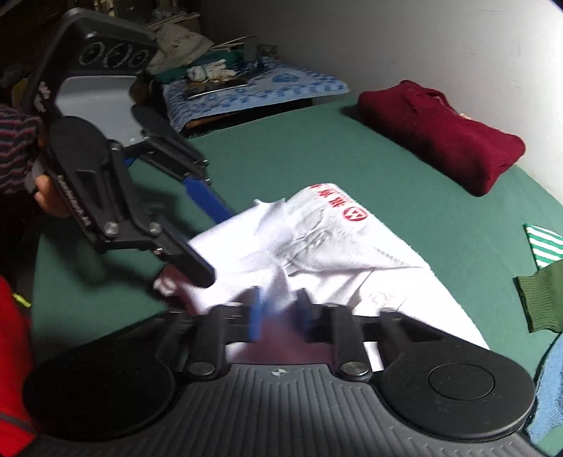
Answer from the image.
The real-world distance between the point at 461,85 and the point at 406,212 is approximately 38.8 cm.
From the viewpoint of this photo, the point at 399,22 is 42.9 cm away.
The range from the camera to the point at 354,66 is 62.8 cm.
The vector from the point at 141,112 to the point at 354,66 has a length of 66.4 cm.
